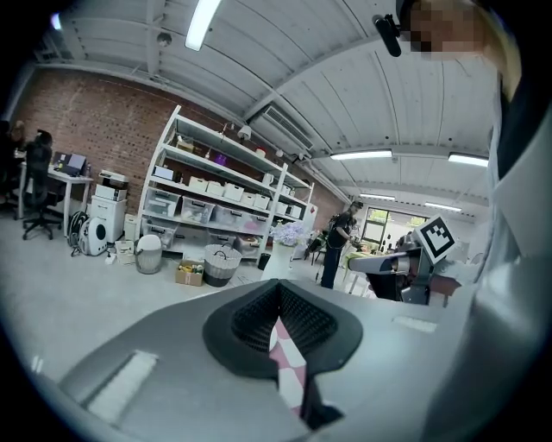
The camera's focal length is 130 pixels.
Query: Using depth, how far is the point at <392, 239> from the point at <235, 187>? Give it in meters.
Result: 6.53 metres.
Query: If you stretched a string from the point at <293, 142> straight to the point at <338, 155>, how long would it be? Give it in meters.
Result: 0.98 metres.
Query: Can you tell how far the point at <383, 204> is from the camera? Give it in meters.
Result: 5.00 metres.
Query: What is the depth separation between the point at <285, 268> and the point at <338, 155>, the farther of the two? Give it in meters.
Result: 2.00 metres.
